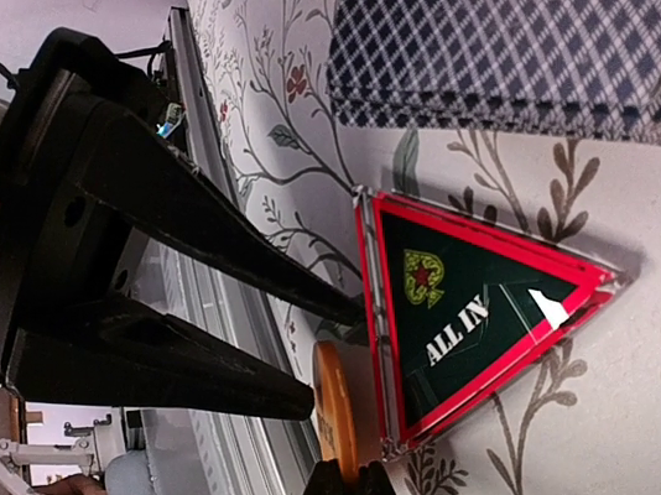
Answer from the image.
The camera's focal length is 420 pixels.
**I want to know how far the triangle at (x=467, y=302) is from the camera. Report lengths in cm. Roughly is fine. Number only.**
8

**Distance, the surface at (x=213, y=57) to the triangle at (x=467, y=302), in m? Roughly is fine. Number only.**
0.25

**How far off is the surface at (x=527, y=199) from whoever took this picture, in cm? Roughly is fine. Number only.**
7

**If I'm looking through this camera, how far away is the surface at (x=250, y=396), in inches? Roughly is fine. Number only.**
4

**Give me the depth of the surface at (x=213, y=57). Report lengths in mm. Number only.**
262

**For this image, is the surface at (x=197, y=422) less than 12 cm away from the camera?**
No

